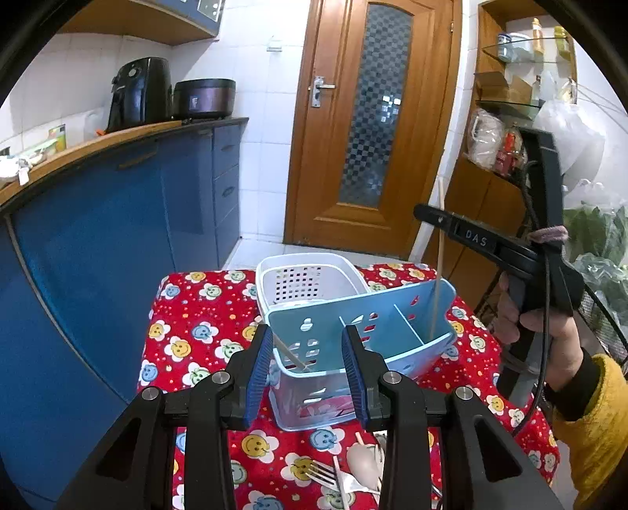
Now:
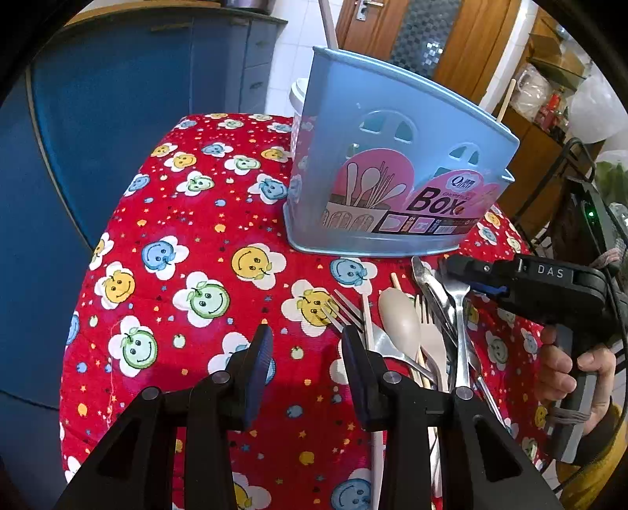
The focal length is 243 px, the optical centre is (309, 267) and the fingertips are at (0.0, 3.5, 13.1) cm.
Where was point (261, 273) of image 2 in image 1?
[263, 452]
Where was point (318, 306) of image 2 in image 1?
[305, 469]
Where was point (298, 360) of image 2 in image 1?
[296, 501]
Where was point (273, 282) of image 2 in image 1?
[272, 457]
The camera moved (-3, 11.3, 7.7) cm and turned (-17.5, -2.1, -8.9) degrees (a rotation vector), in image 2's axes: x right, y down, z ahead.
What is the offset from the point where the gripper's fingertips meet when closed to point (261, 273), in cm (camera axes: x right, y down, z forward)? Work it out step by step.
Match in image 1: (263, 452)
Lens distortion: too large to triangulate
Depth ≈ 17.0 cm
Right of the camera = (x − centre x) × depth / focal length = (261 − 309) × 17.0 / 243 = -3.4 cm
Down from the camera = (y − centre y) × depth / focal length = (273 − 267) × 17.0 / 243 = 0.4 cm
From the fingertips = (right, down, depth) − fingertips = (-3.4, 0.4, 17.0) − (0.0, 3.5, 13.1) = (-3.4, -3.1, 3.9) cm
Between the fingers? no
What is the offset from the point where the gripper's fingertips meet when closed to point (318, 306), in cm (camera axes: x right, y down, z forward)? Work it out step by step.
Match in image 1: (305, 469)
Lens distortion: too large to triangulate
Depth ≈ 16.3 cm
Right of the camera = (x − centre x) × depth / focal length = (318 − 309) × 16.3 / 243 = 0.6 cm
Down from the camera = (y − centre y) × depth / focal length = (306 − 267) × 16.3 / 243 = 2.6 cm
From the fingertips = (right, down, depth) − fingertips = (0.6, 2.6, 16.3) − (0.0, 3.5, 13.1) = (0.6, -0.9, 3.2) cm
Between the fingers? no
